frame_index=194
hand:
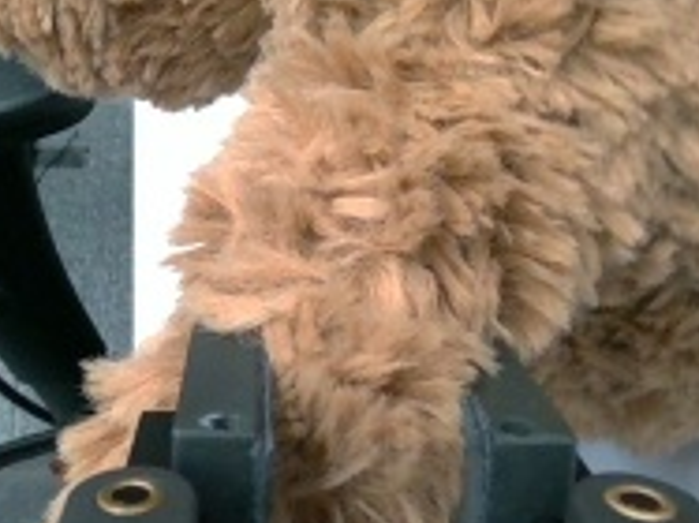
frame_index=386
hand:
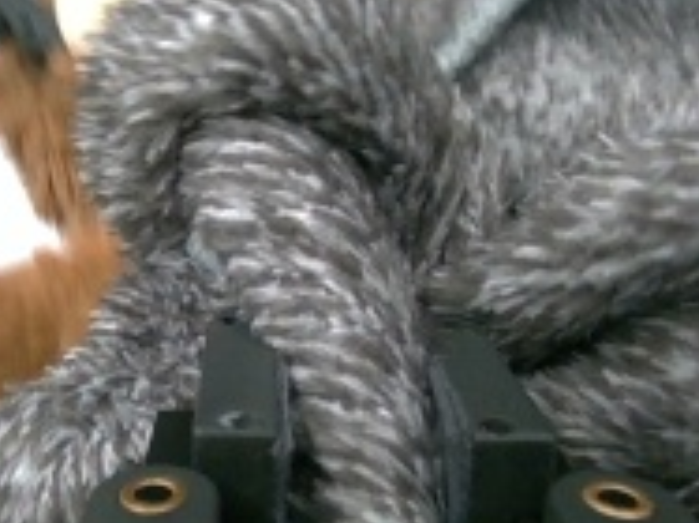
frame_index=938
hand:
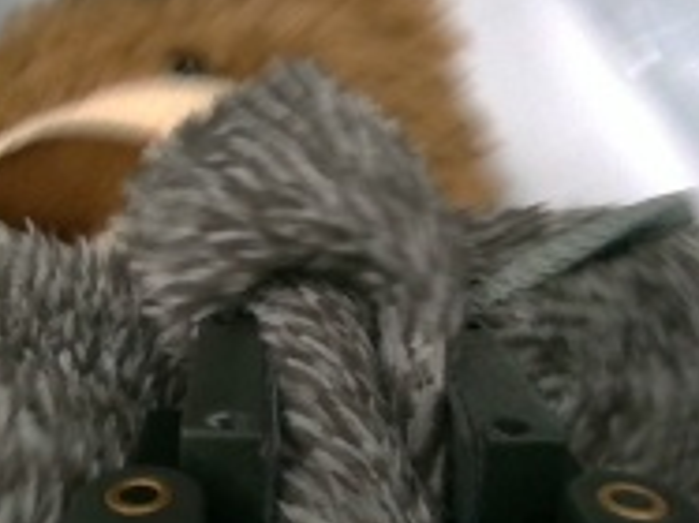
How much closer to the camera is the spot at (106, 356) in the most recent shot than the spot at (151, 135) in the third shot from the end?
20.8cm.
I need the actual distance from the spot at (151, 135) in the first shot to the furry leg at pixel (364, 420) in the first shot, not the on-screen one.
~23.8cm.
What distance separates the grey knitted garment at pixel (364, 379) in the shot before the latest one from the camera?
~8.6cm.
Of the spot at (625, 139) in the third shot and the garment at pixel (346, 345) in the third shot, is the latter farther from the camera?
Nope.
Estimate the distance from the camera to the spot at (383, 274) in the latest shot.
~9.3cm.
